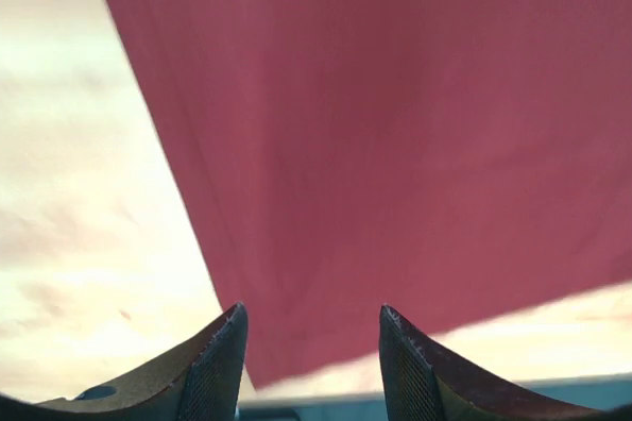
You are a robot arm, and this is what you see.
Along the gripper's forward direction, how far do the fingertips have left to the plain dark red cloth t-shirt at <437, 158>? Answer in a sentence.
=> Counting only the direction the gripper points, the plain dark red cloth t-shirt at <437, 158> is ahead of the jaw tips by 16.1 centimetres.
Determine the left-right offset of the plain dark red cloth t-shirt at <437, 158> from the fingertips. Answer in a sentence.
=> The lateral move that lines the hand up with the plain dark red cloth t-shirt at <437, 158> is 8.6 centimetres right.
